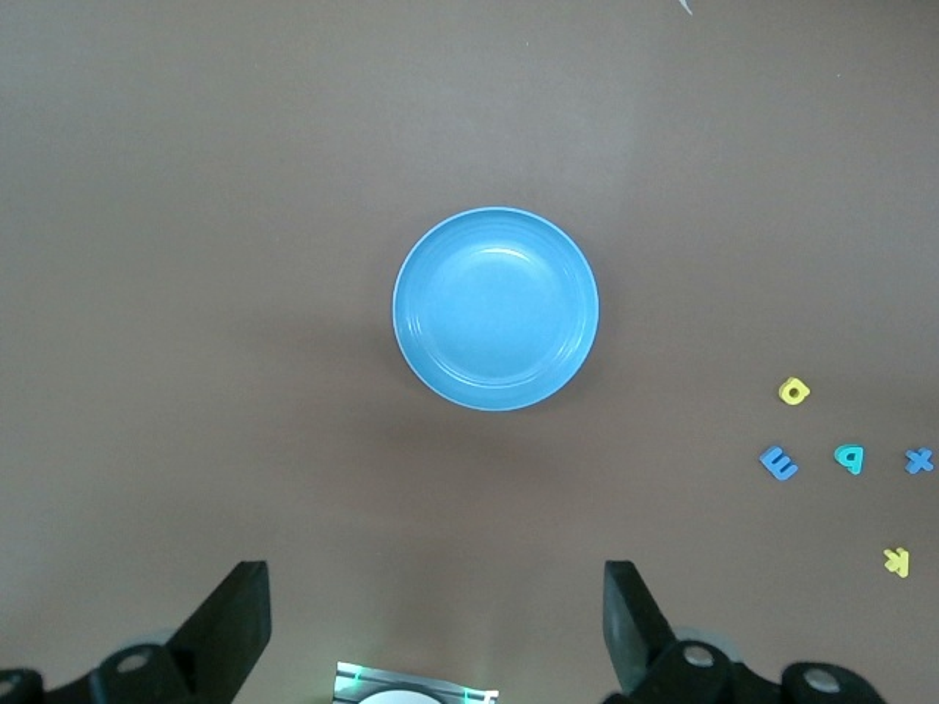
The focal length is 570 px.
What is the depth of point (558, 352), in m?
0.563
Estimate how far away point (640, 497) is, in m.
0.614
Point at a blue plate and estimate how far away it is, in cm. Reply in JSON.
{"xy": [496, 304], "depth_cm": 56.0}
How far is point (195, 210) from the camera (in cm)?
55.1
